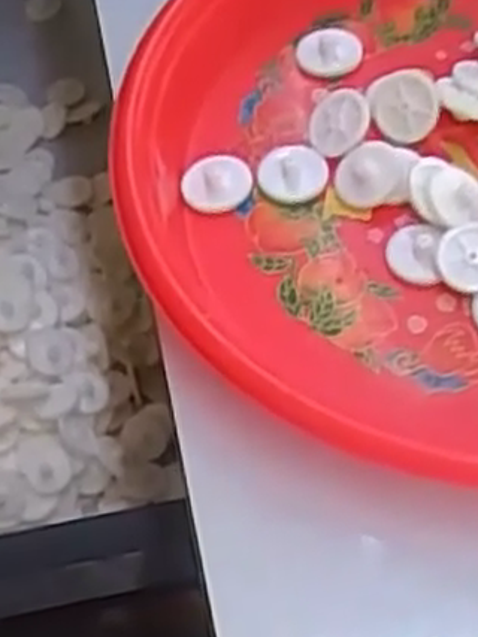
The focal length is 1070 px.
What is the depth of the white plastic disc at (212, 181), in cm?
34.1
